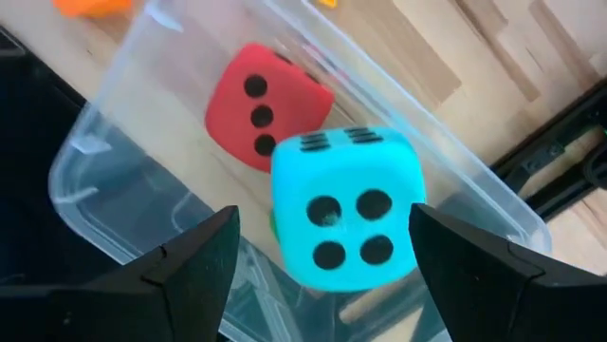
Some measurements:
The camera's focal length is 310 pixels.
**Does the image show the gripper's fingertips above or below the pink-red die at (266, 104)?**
The gripper's fingertips appear below the pink-red die at (266, 104) in the image.

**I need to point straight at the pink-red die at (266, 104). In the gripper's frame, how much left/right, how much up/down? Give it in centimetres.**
It's 3.7 centimetres left and 2.1 centimetres up.

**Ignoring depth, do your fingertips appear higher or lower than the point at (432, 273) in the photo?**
In the photo, the fingertips appear higher than the point at (432, 273).

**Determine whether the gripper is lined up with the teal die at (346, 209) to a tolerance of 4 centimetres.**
yes

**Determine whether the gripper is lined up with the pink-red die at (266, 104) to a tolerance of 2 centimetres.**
no

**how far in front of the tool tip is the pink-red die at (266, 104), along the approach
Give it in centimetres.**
12.8 centimetres or so.

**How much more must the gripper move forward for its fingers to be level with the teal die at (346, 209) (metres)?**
0.047 metres along the approach axis.

